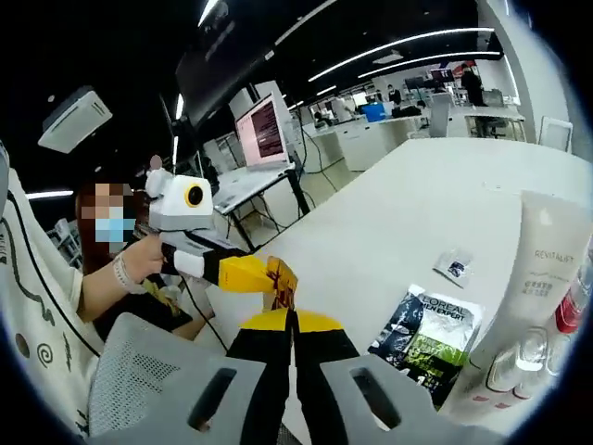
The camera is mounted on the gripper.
The distance between the lens and pixel <435, 198> is 365 millimeters.
Given pixel <170, 129> and pixel <410, 286>, the farther one from the lens is pixel <170, 129>.
Of pixel <386, 222> and pixel <261, 184>, the more distant from the viewpoint is pixel <261, 184>.
Pixel <410, 334> has a depth from the camera of 168 millimeters.
The depth of pixel <157, 247> is 194 millimeters.
